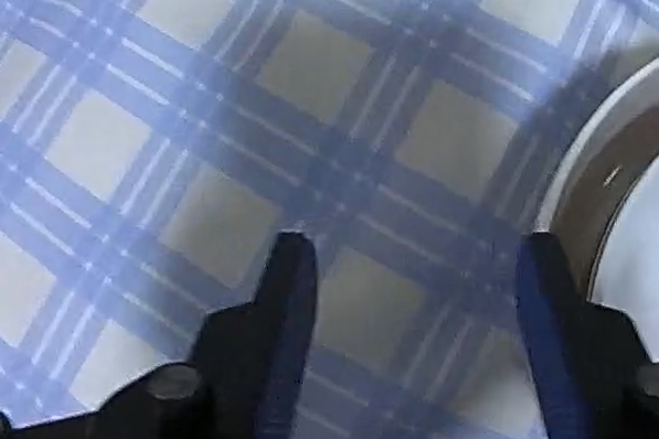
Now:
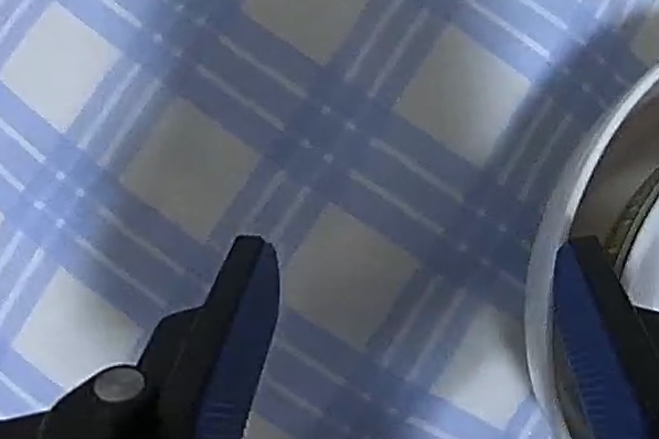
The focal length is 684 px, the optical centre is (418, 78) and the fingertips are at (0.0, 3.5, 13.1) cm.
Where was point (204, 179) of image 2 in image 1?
[233, 233]
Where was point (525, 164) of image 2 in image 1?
[520, 197]
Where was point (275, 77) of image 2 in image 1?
[288, 140]
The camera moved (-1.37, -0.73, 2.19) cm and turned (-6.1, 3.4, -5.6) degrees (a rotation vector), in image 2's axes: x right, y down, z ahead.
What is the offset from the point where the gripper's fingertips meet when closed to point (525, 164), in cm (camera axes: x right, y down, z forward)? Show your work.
Match in image 1: (520, 197)
Lens distortion: small
Corrected for the turn = (520, 197) rotated by (6.1, -3.4, 5.6) degrees = (469, 130)
Parallax in x = 469 - 525 = -56 px
Pixels from centre = 469 - 418 = 51 px
Depth = (focal length * move right - pixels from centre * move ahead) / parallax = (684 * (-1.37) - 51 * 2.19) / (-56) = (-937.08 - 111.69) / (-56) = -1048.77 / (-56) = 18.7 cm
Right of the camera = (x - centre x) * depth / focal length = (525 - 418) * 18.7 / 684 = 2.9 cm
Down from the camera = (y - centre y) * depth / focal length = (164 - 78) * 18.7 / 684 = 2.4 cm
From the fingertips = (right, down, depth) - fingertips = (2.9, 2.4, 18.7) - (0.0, 3.5, 13.1) = (2.9, -1.1, 5.6) cm
Would closing now pinch that exact spot? no
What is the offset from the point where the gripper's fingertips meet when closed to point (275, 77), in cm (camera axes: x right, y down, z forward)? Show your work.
Match in image 1: (288, 140)
Lens distortion: small
Corrected for the turn = (288, 140) rotated by (6.1, -3.4, 5.6) degrees = (244, 52)
Parallax in x = 244 - 275 = -31 px
Pixels from centre = 244 - 418 = -174 px
Depth = (focal length * move right - pixels from centre * move ahead) / parallax = (684 * (-1.37) - (-174) * 2.19) / (-31) = (-937.08 - (-381.06)) / (-31) = -556.02 / (-31) = 17.9 cm
Right of the camera = (x - centre x) * depth / focal length = (275 - 418) * 17.9 / 684 = -3.7 cm
Down from the camera = (y - centre y) * depth / focal length = (77 - 78) * 17.9 / 684 = 0.0 cm
From the fingertips = (right, down, depth) - fingertips = (-3.7, 0.0, 17.9) - (0.0, 3.5, 13.1) = (-3.7, -3.5, 4.8) cm
Would closing now pinch that exact spot? no
